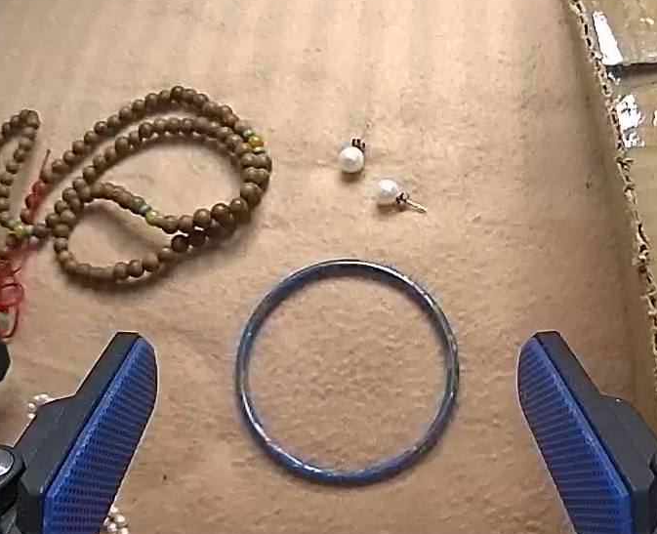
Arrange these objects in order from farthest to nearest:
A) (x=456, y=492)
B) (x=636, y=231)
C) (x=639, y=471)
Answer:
(x=456, y=492) > (x=636, y=231) > (x=639, y=471)

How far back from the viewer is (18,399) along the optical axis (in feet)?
0.696

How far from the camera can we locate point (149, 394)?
0.114 m

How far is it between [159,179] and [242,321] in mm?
71

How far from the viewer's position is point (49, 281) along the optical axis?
0.741ft

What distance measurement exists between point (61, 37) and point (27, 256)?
4.92 inches

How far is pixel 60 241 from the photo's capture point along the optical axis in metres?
0.226

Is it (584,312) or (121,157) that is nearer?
(584,312)

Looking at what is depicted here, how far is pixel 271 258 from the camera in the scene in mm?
206

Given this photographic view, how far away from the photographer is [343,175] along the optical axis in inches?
8.29

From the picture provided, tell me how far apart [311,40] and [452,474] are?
174mm

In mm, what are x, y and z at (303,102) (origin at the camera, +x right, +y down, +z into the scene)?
(-10, -63, 225)

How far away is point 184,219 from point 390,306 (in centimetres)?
7.7

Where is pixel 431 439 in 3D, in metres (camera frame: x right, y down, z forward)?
(0.030, 0.052, 0.173)

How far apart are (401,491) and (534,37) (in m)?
0.170

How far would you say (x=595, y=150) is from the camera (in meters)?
0.189

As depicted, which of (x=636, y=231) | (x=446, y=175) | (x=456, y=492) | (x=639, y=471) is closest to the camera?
(x=639, y=471)

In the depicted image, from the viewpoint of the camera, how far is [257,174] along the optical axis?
0.211m

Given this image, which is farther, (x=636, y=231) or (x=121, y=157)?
(x=121, y=157)

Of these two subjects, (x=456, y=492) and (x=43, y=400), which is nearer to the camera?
(x=456, y=492)

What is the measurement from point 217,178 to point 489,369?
0.121 meters

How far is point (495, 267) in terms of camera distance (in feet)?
0.609

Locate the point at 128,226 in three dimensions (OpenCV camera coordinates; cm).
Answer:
(-7.8, -1.4, 22.5)
